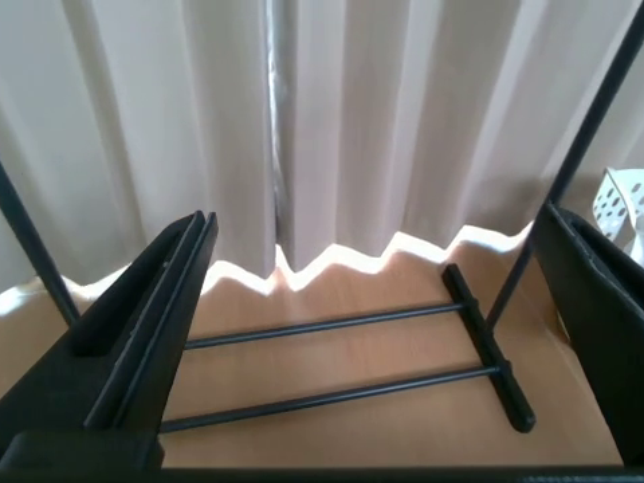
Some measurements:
Tell which is farther away: the point at (525,397) or the point at (377,246).
Answer:
The point at (377,246) is the more distant one.
Tell which is farther away: the point at (250,273) or the point at (570,62).
Answer:
The point at (250,273) is the more distant one.
Tell which is farther away: the point at (495,188) or the point at (370,36).
Answer:
The point at (495,188) is the more distant one.
